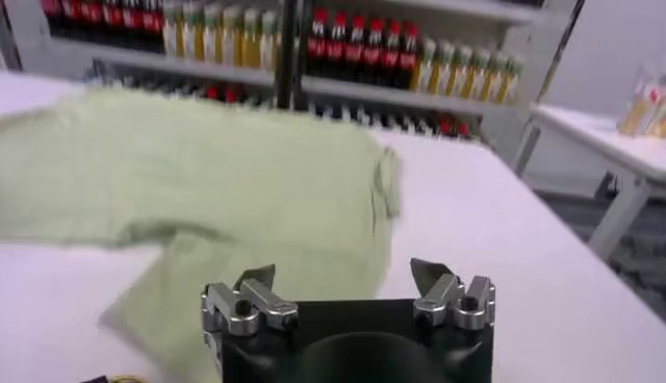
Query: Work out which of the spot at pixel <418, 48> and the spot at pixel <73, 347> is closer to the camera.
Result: The spot at pixel <73, 347>.
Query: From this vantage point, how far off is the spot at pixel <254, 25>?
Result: 4.1 feet.
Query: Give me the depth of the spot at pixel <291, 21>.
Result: 3.9 feet.
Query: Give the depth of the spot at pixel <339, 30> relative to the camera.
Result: 4.1 feet.
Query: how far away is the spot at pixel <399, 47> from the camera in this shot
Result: 4.2 feet.
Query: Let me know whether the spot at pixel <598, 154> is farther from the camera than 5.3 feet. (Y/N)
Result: N.
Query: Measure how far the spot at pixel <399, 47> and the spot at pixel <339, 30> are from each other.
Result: 0.7 feet.
